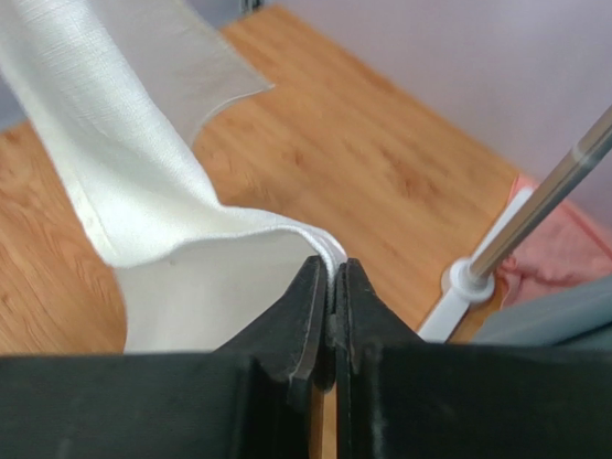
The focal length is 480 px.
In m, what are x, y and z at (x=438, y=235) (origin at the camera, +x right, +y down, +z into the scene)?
(0.176, 0.008, 0.621)

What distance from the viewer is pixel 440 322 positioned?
0.53m

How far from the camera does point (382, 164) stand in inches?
26.63

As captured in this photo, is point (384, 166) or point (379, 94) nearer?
point (384, 166)

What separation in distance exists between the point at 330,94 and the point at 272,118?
109 millimetres

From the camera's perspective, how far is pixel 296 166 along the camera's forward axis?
657 millimetres

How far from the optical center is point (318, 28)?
2.700 ft

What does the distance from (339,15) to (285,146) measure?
0.889 feet

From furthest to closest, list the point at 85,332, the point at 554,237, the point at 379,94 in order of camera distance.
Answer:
the point at 379,94 → the point at 554,237 → the point at 85,332

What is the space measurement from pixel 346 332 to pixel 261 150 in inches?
23.37

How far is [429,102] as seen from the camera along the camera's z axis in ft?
2.44

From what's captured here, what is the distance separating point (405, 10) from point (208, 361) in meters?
0.74

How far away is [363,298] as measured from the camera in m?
0.11

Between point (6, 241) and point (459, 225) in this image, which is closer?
point (6, 241)

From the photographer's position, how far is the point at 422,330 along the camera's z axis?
0.53m

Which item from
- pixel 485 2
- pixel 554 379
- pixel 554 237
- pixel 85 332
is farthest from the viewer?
pixel 554 237

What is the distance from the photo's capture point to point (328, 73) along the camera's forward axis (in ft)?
2.52

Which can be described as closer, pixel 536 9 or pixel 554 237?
pixel 536 9

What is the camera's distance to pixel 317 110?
28.29 inches

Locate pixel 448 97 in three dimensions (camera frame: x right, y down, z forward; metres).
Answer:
(0.221, -0.204, 0.716)

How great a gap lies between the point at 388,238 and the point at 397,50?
0.32 meters

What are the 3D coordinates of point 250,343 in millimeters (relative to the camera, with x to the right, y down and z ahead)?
(-9, 20, 84)

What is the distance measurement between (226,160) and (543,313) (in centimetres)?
44.4
